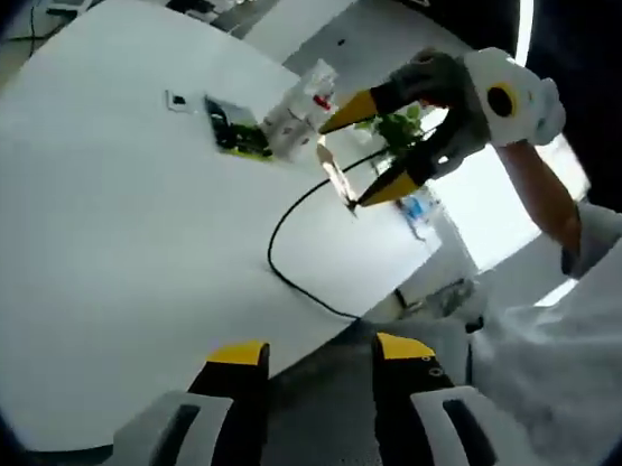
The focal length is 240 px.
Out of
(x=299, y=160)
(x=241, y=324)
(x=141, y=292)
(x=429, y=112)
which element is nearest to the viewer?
(x=141, y=292)

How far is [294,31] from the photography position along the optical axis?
6.721ft

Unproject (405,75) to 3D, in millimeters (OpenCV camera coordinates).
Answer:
(69, -117, 138)

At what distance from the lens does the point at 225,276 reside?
8.84 inches

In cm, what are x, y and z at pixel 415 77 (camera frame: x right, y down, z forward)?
(7.7, -11.7, 13.9)

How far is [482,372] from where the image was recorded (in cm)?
15.8

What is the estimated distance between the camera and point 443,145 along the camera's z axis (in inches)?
6.39

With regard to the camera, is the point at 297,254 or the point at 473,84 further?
the point at 297,254

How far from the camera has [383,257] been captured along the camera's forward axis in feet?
1.891

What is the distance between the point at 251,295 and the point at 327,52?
3.650m

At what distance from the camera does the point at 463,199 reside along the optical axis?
2.080 meters

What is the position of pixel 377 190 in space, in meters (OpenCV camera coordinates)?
(0.051, -0.033, 0.177)

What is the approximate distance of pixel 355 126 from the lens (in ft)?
4.147

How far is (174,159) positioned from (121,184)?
3.23 inches

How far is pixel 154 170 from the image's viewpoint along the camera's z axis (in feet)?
0.700

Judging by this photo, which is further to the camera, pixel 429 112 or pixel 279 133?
pixel 429 112

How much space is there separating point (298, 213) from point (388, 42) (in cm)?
327.9

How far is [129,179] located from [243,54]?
2.601 ft

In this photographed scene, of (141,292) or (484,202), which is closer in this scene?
(141,292)

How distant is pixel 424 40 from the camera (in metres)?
2.019

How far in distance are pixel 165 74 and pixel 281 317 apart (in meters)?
0.447

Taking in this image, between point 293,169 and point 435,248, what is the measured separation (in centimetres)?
121.5

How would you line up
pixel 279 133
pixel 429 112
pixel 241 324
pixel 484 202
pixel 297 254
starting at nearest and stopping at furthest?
pixel 241 324
pixel 297 254
pixel 279 133
pixel 484 202
pixel 429 112
